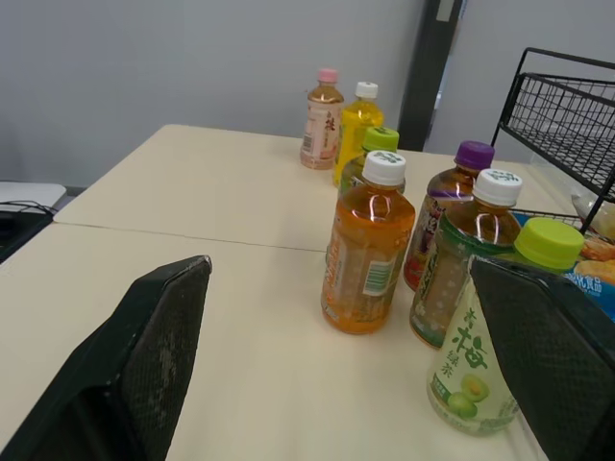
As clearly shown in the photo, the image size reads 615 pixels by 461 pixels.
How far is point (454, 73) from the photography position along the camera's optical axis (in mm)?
826

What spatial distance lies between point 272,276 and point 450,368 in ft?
0.644

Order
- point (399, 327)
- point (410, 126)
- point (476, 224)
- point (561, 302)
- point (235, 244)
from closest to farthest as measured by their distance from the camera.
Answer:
point (561, 302), point (476, 224), point (399, 327), point (235, 244), point (410, 126)

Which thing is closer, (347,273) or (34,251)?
(347,273)

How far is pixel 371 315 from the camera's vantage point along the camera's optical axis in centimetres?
31.7

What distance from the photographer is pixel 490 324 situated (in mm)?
91

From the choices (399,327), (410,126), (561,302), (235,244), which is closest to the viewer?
(561,302)

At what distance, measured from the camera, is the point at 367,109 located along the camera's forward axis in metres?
0.512

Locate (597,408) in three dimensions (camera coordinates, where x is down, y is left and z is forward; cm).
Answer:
(2.9, -4.7, 6.0)

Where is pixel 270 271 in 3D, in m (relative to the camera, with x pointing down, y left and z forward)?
(0.042, 0.040, 0.396)

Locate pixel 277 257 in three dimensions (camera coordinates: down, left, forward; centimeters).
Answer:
(2.9, 3.5, 41.7)

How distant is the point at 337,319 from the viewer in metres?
0.326

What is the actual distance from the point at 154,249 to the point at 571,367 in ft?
1.331

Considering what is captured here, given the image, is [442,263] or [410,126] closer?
[442,263]

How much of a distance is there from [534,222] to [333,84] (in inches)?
16.96

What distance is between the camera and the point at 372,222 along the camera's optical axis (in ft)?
0.888

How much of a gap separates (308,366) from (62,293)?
0.768 feet

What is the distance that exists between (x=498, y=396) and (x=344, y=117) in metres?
0.395

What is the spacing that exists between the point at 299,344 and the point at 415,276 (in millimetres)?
141

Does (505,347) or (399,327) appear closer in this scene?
(505,347)

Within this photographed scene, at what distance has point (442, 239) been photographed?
0.944 feet

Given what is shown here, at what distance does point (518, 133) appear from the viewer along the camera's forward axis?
375mm

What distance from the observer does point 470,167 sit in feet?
1.062
